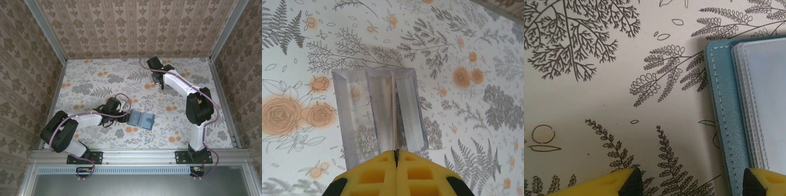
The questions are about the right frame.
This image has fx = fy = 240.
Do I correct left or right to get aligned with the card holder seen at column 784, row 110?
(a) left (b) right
(b) right
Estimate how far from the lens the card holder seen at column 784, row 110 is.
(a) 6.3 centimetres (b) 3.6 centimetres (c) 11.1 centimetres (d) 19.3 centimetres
(c) 11.1 centimetres
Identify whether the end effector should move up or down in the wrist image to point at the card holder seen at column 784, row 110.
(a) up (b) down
(a) up
